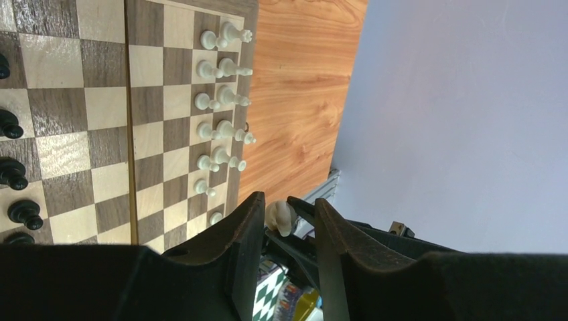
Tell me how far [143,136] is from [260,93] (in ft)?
0.62

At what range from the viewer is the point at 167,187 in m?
0.28

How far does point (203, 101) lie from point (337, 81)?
1.218 feet

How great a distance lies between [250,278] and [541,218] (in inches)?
27.62

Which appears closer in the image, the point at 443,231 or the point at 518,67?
the point at 518,67

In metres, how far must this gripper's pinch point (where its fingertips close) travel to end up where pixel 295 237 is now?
0.02

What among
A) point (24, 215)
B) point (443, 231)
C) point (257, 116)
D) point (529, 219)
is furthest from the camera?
point (443, 231)

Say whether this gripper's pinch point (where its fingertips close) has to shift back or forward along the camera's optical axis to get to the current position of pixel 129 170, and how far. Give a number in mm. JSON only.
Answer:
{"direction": "forward", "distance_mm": 94}

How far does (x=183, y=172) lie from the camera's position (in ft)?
0.96

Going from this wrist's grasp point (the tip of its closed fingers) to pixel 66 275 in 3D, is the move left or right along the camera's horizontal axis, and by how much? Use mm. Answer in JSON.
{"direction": "left", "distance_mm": 24}

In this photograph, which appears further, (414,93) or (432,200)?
(432,200)

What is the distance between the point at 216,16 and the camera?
26.0 cm

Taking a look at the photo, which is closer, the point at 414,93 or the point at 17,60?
the point at 17,60

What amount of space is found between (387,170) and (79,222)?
0.65 m

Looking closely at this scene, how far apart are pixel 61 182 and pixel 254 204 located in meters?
0.17

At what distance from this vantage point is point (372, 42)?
2.139ft

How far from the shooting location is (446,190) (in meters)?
0.66

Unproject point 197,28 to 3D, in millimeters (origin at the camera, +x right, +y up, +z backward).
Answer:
(-79, 117, -248)

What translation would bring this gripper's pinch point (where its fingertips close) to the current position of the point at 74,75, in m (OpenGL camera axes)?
(-0.139, 0.076, -0.036)

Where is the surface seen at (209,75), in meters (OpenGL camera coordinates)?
(-0.073, 0.081, -0.265)

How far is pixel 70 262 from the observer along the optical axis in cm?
3.3

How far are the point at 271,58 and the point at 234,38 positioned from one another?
120 mm

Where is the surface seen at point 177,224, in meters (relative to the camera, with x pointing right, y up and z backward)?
(-0.121, -0.066, -0.312)

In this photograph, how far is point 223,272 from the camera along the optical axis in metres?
0.06

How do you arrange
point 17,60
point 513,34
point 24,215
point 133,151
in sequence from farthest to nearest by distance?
point 513,34 → point 133,151 → point 24,215 → point 17,60

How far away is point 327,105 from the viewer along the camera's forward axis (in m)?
0.58

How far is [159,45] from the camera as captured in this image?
0.739ft
